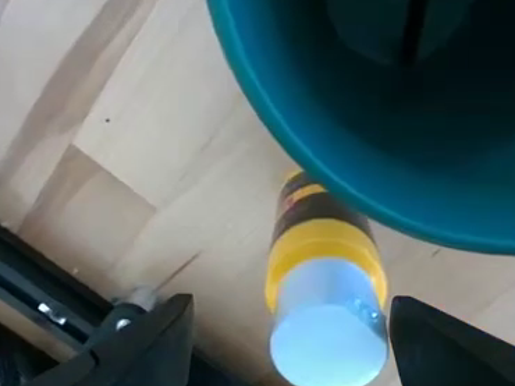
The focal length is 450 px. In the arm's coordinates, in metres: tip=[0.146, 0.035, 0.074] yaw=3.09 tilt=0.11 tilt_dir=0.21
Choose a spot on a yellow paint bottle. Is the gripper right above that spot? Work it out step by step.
Yellow paint bottle: pixel (326, 280)
Where the gripper would land: (290, 314)
Gap right in the picture ~ 0.008 m
Gap up in the picture ~ 0.008 m
Picture right, in the arm's axes = (cos(yaw), sin(yaw)) = (cos(3.09), sin(3.09)) = (-0.999, 0.052)
Picture up, in the arm's axes = (-sin(yaw), cos(yaw)) = (-0.052, -0.999)
Move = gap right * picture right + gap up * picture up = 0.008 * (-0.999, 0.052) + 0.008 * (-0.052, -0.999) = (-0.008, -0.008) m
Target = tip + move = (0.146, 0.035) + (-0.008, -0.008) = (0.138, 0.027) m
Length of the move = sqrt((-0.008)**2 + (-0.008)**2) = 0.011 m
Lined up (within 0.02 m)? 0.011 < 0.02, so yes
